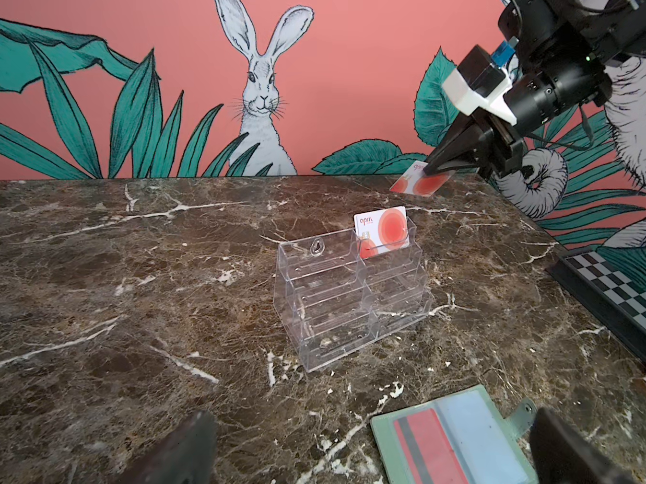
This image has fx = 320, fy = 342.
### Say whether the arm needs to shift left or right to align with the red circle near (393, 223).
Right, I think.

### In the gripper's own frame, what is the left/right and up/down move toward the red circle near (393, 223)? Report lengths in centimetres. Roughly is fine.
Aligning the claw with the red circle near (393, 223) in the tool frame takes 4 cm right and 9 cm down.

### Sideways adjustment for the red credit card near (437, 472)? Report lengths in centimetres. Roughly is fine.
7 cm right to line up with the red credit card near (437, 472).

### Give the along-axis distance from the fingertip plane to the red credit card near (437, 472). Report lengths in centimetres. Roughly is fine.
Roughly 13 cm.

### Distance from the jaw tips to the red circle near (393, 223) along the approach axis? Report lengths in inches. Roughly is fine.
14 in more.

